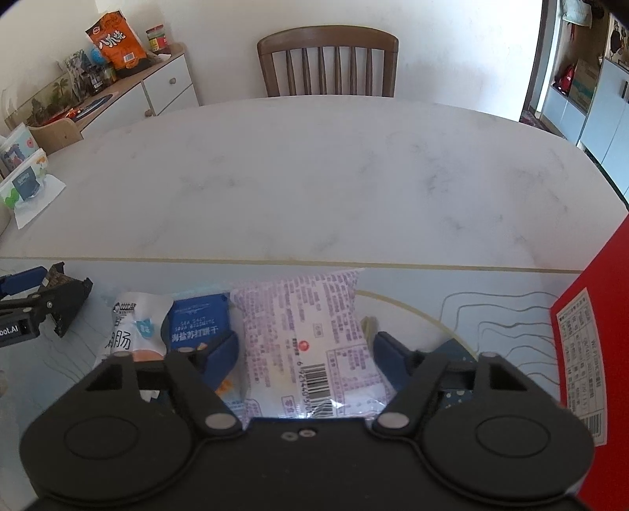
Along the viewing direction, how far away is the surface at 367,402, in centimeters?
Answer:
Close to 12 centimeters.
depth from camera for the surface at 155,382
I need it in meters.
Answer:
0.08 meters.
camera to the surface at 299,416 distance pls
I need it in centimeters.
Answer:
Somewhere near 12 centimeters.
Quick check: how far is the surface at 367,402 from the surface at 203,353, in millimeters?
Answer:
I get 75 millimeters.
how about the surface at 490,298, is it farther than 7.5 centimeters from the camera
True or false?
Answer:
True.
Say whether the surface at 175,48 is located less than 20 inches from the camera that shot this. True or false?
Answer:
False.
